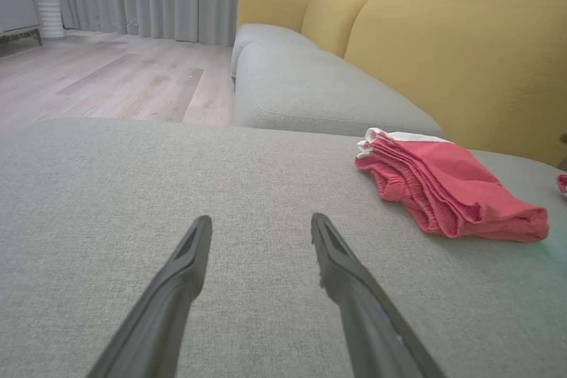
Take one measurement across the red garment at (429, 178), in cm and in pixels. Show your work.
Real size: about 18.5 cm
Endpoints: (367, 132), (510, 239)
Size in the image = sqrt((510 - 367)^2 + (239 - 132)^2) = 179 px
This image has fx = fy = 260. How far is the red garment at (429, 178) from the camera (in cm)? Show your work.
Depth = focal length * real size / size in the image = 260 * 18.5 / 179 = 26.9 cm
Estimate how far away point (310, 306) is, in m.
0.182
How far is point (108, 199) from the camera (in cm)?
24.1
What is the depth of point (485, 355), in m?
0.172
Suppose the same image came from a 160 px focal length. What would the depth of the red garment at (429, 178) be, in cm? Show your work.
Depth = focal length * real size / size in the image = 160 * 18.5 / 179 = 16.5 cm
